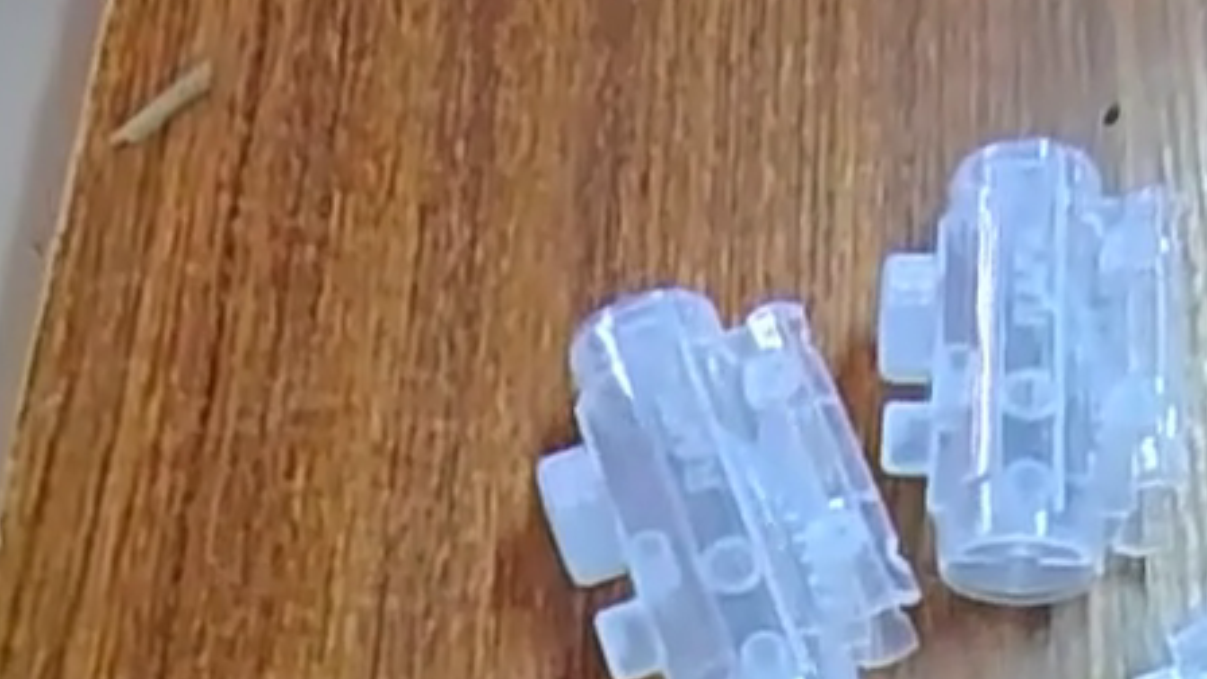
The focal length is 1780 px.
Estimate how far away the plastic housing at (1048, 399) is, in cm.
27.3
